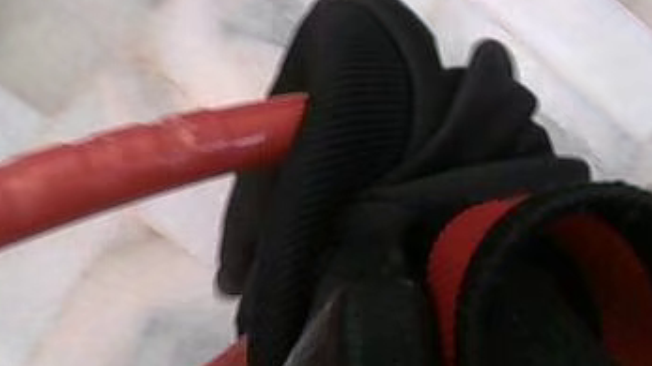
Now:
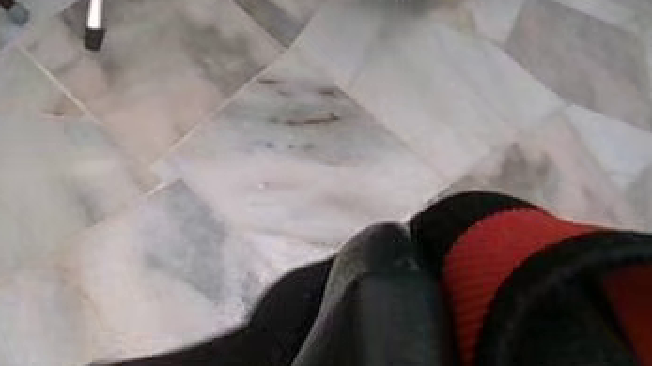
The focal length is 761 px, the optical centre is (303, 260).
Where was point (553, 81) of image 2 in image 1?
out of view
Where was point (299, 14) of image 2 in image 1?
out of view
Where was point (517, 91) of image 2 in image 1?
out of view
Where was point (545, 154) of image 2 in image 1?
out of view
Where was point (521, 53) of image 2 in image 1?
out of view
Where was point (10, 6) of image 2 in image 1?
out of view
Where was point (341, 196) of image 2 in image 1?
out of view
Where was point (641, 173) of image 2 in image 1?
out of view
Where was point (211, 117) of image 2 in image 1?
out of view
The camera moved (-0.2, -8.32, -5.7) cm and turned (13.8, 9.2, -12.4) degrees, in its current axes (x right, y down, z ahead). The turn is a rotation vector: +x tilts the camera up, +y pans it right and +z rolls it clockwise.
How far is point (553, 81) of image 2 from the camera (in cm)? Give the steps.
Same point in image 1: out of view, so can't triangulate
Estimated depth ≈ 128.2 cm
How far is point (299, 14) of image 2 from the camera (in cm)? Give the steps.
Same point in image 1: out of view, so can't triangulate
Estimated depth ≈ 126.8 cm
